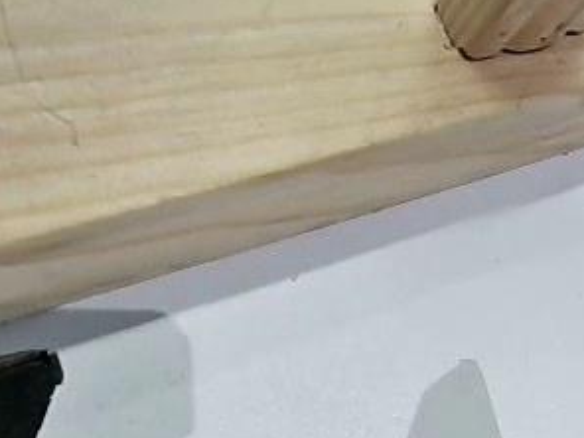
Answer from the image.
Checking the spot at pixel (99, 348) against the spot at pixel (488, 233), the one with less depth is the spot at pixel (99, 348).
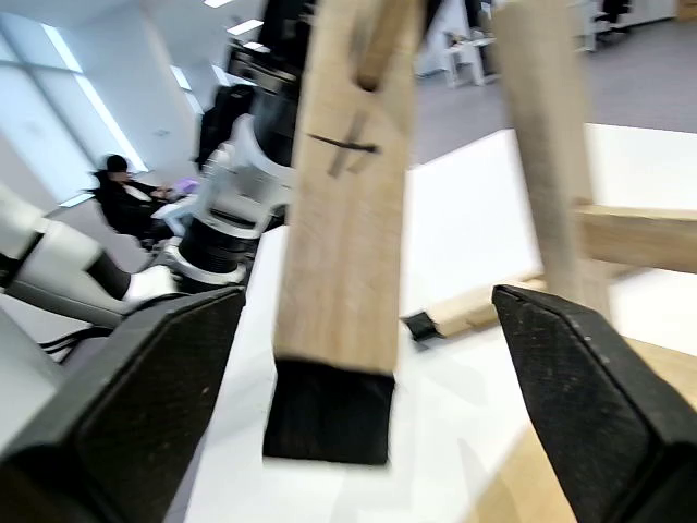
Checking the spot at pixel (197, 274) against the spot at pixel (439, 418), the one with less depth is the spot at pixel (439, 418).
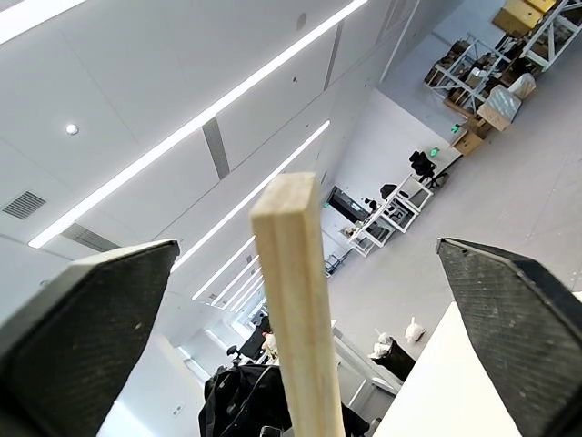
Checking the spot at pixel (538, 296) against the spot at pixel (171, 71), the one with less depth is the spot at pixel (538, 296).
